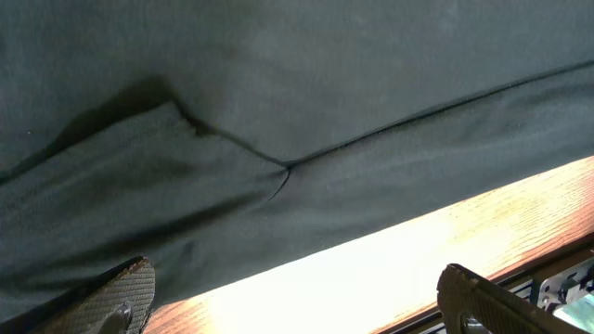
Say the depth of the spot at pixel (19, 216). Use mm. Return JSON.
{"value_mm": 186}

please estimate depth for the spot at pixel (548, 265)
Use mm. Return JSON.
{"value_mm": 356}

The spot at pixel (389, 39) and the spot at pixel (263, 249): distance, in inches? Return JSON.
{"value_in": 7.3}

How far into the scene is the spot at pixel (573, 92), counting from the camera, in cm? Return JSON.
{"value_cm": 27.6}

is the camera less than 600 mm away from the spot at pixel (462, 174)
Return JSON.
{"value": true}

